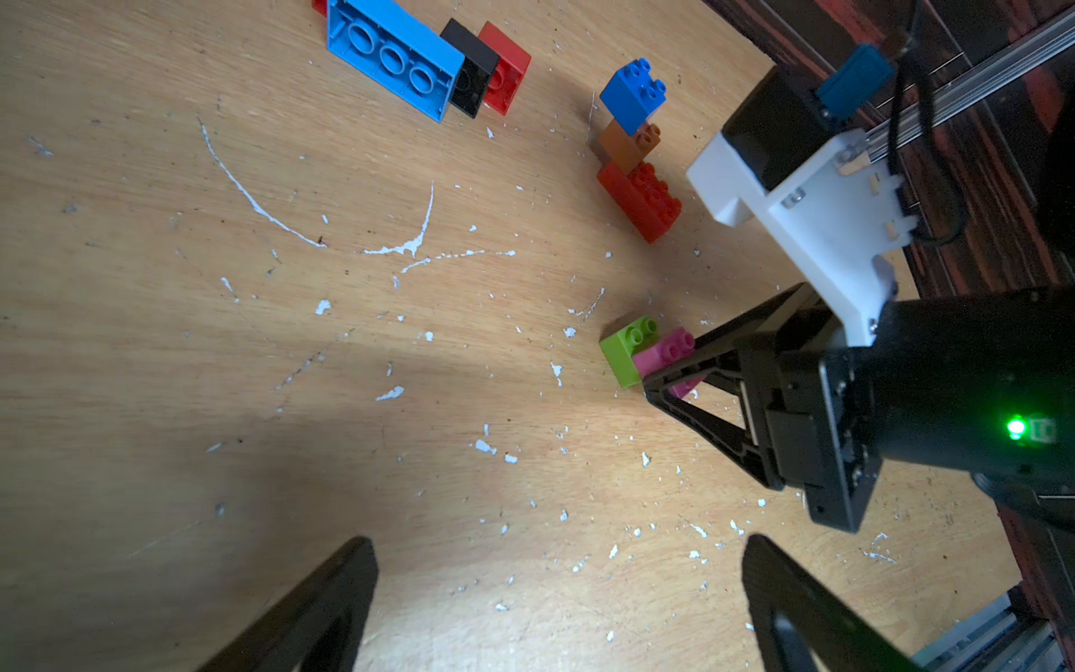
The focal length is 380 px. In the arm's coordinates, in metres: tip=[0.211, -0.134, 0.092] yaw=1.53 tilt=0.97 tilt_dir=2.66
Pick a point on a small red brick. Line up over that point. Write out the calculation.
Small red brick: at (505, 66)
Spot straight below the gripper: (445, 531)
Offset right in the image ≈ 0.004 m
Offset up in the image ≈ 0.243 m
Image right, in the arm's axes = (cos(yaw), sin(yaw)) = (cos(1.53), sin(1.53)) = (0.041, 0.999)
Image up, in the arm's axes = (-sin(yaw), cos(yaw)) = (-0.999, 0.041)
Move = offset right · image right + offset up · image up = 0.004 · (0.041, 0.999) + 0.243 · (-0.999, 0.041) = (-0.243, 0.014) m
Goal = tip + move = (0.211, -0.134) + (-0.243, 0.014) = (-0.032, -0.120) m
Distance to move = √((-0.243)² + 0.014²) = 0.243 m
Lined up already (within 0.02 m)? 0.243 ≥ 0.02, so no
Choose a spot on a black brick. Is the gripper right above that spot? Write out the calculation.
Black brick: at (472, 66)
Spot straight below the gripper: (445, 531)
Offset right in the image ≈ -0.016 m (measured in the arm's xy plane; from this camera angle, the point appears right of the landing spot)
Offset up in the image ≈ 0.230 m
Image right, in the arm's axes = (cos(yaw), sin(yaw)) = (cos(1.53), sin(1.53)) = (0.041, 0.999)
Image up, in the arm's axes = (-sin(yaw), cos(yaw)) = (-0.999, 0.041)
Move = offset right · image right + offset up · image up = -0.016 · (0.041, 0.999) + 0.230 · (-0.999, 0.041) = (-0.230, -0.007) m
Goal = tip + move = (0.211, -0.134) + (-0.230, -0.007) = (-0.019, -0.141) m
Distance to move = √((-0.230)² + (-0.007)²) = 0.230 m
Lined up (within 0.02 m)? 0.230 ≥ 0.02, so no
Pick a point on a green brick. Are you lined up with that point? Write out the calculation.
Green brick: at (629, 349)
Spot straight below the gripper: (445, 531)
Offset right in the image ≈ 0.092 m
Offset up in the image ≈ 0.088 m
Image right, in the arm's axes = (cos(yaw), sin(yaw)) = (cos(1.53), sin(1.53)) = (0.041, 0.999)
Image up, in the arm's axes = (-sin(yaw), cos(yaw)) = (-0.999, 0.041)
Move = offset right · image right + offset up · image up = 0.092 · (0.041, 0.999) + 0.088 · (-0.999, 0.041) = (-0.084, 0.096) m
Goal = tip + move = (0.211, -0.134) + (-0.084, 0.096) = (0.127, -0.038) m
Distance to move = √((-0.084)² + 0.096²) = 0.128 m
Lined up (within 0.02 m)? 0.128 ≥ 0.02, so no
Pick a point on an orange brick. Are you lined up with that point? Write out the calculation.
Orange brick: at (629, 143)
Spot straight below the gripper: (445, 531)
Offset right in the image ≈ 0.092 m
Offset up in the image ≈ 0.223 m
Image right, in the arm's axes = (cos(yaw), sin(yaw)) = (cos(1.53), sin(1.53)) = (0.041, 0.999)
Image up, in the arm's axes = (-sin(yaw), cos(yaw)) = (-0.999, 0.041)
Move = offset right · image right + offset up · image up = 0.092 · (0.041, 0.999) + 0.223 · (-0.999, 0.041) = (-0.219, 0.101) m
Goal = tip + move = (0.211, -0.134) + (-0.219, 0.101) = (-0.008, -0.033) m
Distance to move = √((-0.219)² + 0.101²) = 0.241 m
Lined up (within 0.02 m)? 0.241 ≥ 0.02, so no
